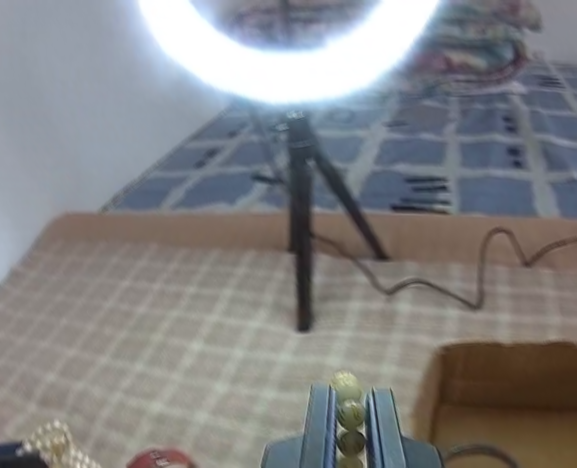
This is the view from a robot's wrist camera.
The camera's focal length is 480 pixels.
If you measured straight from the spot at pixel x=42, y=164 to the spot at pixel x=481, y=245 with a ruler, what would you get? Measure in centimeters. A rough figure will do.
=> 67 cm
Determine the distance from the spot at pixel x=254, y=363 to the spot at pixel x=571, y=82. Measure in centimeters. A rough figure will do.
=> 116 cm
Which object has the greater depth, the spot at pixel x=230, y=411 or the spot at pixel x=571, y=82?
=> the spot at pixel x=571, y=82
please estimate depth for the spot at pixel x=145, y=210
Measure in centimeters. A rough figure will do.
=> 79 cm
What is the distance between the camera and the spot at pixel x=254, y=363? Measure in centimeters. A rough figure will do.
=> 43 cm
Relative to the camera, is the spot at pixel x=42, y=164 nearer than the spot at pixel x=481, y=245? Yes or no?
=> no
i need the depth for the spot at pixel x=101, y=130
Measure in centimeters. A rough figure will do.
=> 84 cm
